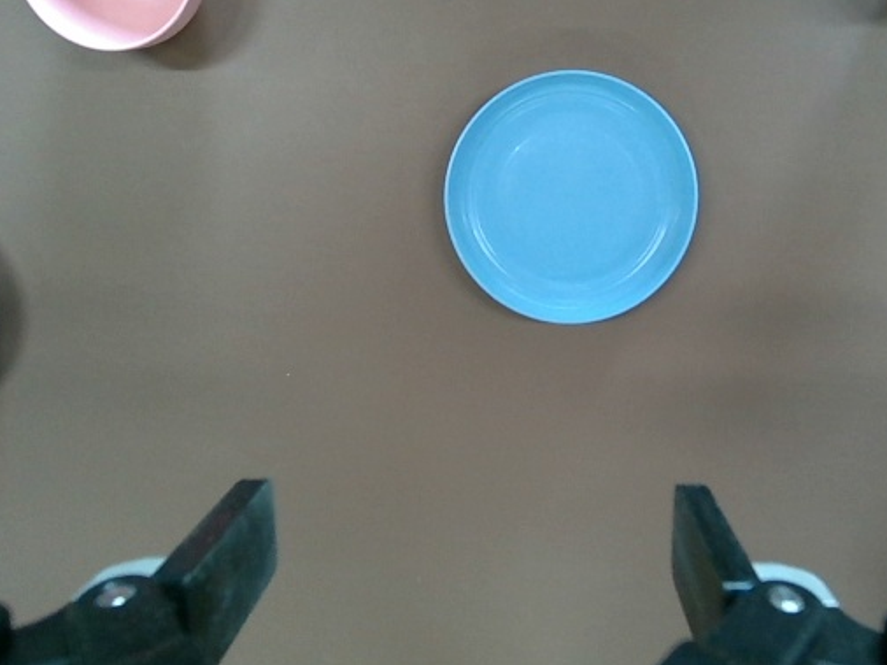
(1) Say whether the blue plate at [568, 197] is less than 31 centimetres from the pincer tips.
(a) Yes
(b) No
Solution: b
